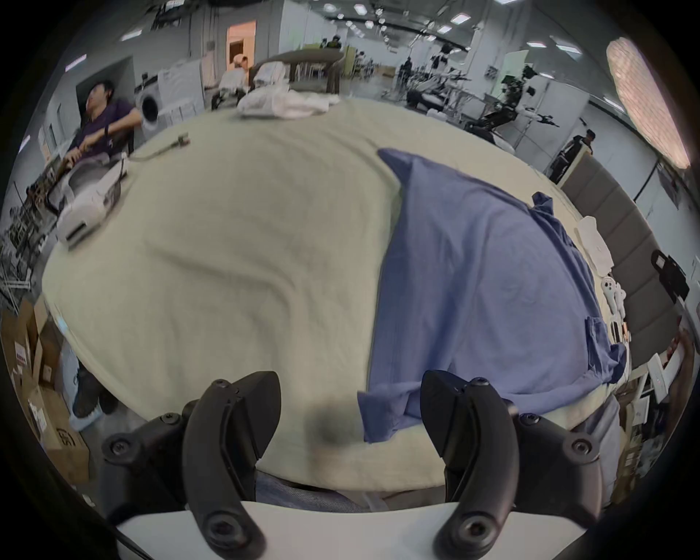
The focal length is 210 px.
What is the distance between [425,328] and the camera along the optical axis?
187 mm

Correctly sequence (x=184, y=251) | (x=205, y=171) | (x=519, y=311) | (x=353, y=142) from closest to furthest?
(x=184, y=251) → (x=519, y=311) → (x=205, y=171) → (x=353, y=142)

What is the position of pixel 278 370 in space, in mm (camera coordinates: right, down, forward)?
(-58, 73, 149)

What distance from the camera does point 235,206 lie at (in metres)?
0.230

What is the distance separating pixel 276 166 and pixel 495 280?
0.370 m

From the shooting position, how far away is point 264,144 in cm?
33.0

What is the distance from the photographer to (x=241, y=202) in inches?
9.27

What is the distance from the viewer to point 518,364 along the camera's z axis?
182 mm

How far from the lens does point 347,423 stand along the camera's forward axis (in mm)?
141

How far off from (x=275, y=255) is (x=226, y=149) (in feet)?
1.044

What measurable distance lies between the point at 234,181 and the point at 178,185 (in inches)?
4.58

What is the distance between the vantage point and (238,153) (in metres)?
0.306

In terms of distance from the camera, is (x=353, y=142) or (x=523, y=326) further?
(x=353, y=142)

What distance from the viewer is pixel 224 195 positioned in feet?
0.786

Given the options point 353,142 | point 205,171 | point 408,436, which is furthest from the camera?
point 353,142

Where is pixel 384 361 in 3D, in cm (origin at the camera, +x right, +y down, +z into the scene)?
(2.9, 7.0, 16.8)

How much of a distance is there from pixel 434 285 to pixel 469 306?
0.051m

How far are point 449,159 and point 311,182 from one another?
0.380 meters

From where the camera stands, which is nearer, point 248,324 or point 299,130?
point 248,324

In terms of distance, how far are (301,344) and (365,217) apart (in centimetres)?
16.9

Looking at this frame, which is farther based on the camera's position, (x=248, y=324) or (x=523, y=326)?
(x=523, y=326)

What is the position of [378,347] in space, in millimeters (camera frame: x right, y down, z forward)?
(25, 59, 174)

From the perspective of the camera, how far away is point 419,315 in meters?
0.193
